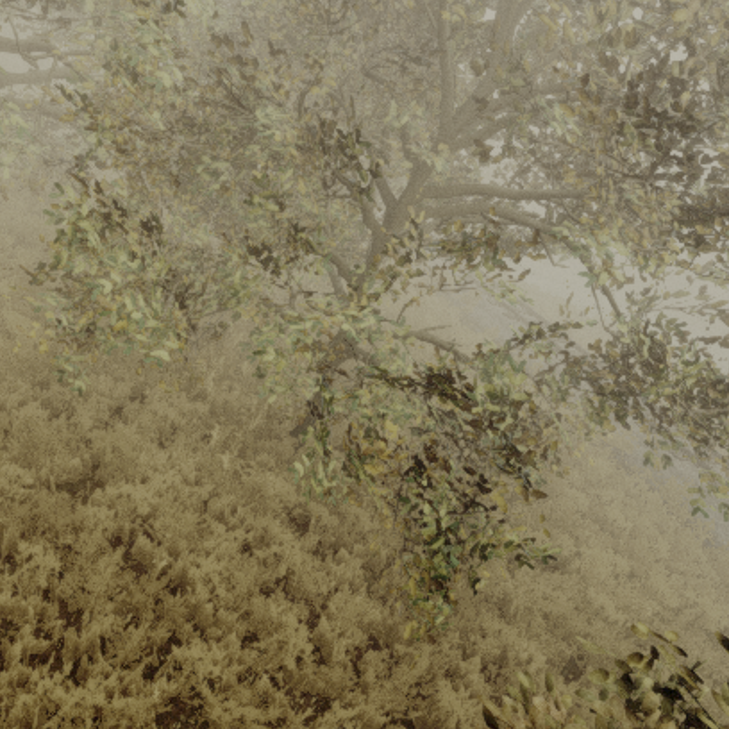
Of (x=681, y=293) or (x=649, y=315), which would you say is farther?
(x=649, y=315)

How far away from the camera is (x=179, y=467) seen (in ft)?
23.8

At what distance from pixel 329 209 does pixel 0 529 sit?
4644 mm

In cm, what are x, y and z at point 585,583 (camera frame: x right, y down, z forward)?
(330, 325, 928)

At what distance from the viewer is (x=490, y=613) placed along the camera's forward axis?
7.75 m

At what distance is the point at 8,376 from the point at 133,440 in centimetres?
182

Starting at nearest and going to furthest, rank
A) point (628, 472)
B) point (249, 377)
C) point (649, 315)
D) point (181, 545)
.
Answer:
point (181, 545)
point (249, 377)
point (628, 472)
point (649, 315)

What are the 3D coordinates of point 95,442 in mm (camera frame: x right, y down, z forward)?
(-3177, 884, 6644)

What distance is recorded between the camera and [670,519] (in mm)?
12751

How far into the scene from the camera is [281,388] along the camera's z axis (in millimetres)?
6858

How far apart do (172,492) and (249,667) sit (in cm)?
218

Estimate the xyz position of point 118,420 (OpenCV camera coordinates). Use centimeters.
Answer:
(-352, 77, 803)

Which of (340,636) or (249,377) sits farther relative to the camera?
(249,377)

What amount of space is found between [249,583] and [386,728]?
6.40 ft

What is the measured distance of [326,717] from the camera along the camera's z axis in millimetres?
5452

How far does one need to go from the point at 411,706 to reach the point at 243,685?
1878 millimetres

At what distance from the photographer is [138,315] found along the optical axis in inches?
185

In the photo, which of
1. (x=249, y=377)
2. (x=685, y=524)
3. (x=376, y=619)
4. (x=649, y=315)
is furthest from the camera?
(x=649, y=315)

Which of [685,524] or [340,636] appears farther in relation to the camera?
[685,524]

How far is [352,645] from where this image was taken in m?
6.71

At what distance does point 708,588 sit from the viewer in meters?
10.3

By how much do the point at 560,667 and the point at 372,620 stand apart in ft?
9.09

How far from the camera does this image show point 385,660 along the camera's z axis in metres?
6.84
